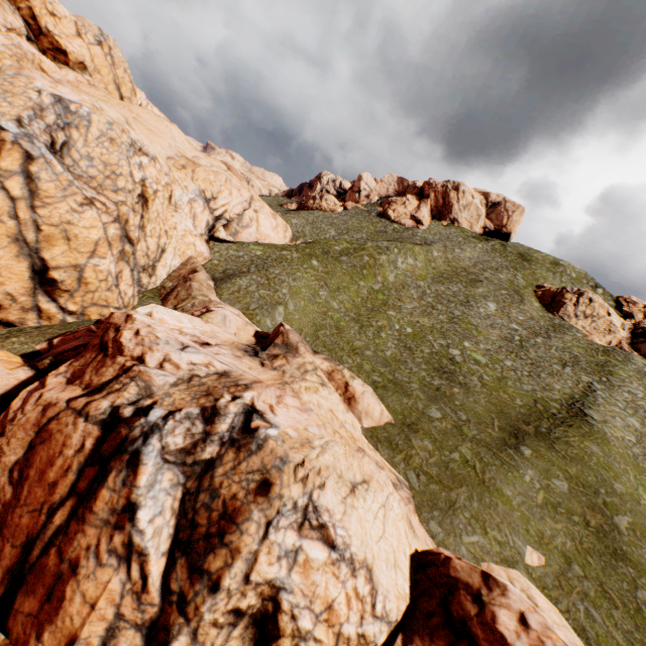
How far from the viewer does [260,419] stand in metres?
11.6

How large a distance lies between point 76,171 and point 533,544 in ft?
117

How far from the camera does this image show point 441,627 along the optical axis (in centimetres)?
975

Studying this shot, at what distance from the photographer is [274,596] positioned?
899cm

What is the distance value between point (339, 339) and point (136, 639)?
85.8 feet

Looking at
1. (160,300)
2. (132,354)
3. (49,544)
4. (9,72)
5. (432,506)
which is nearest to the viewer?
(49,544)

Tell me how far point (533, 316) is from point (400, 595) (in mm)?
51440

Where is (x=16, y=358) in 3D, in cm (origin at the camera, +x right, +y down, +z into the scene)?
(-1761, 206, 1856)

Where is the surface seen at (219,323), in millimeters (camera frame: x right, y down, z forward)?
(-8083, 39, 25234)

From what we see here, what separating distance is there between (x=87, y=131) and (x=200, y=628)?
27.8 metres

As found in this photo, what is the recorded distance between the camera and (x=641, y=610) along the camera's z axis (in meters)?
14.9

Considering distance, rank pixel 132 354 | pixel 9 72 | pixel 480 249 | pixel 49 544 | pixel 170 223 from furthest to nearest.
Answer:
pixel 480 249
pixel 170 223
pixel 9 72
pixel 132 354
pixel 49 544

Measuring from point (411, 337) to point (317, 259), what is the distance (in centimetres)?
1583

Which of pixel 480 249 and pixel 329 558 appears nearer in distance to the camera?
pixel 329 558

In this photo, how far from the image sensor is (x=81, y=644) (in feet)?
27.1

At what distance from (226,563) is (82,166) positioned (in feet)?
84.2

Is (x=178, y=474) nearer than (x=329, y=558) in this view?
No

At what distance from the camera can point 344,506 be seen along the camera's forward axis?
1052 cm

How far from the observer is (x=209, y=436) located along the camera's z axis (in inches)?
447

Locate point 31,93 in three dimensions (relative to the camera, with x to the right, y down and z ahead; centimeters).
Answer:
(-1743, -1374, 1933)

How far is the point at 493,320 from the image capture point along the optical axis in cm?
4641

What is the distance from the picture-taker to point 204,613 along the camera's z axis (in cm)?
850

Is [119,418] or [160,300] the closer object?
[119,418]
